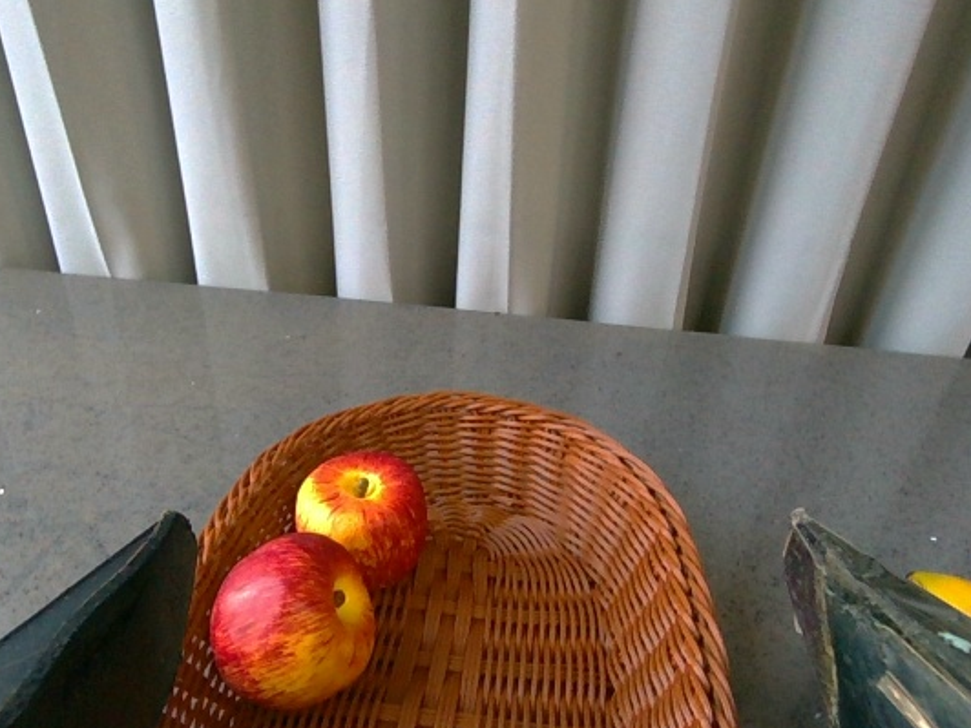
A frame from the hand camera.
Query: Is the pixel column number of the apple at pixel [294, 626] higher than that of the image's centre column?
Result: no
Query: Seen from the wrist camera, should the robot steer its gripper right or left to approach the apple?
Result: left
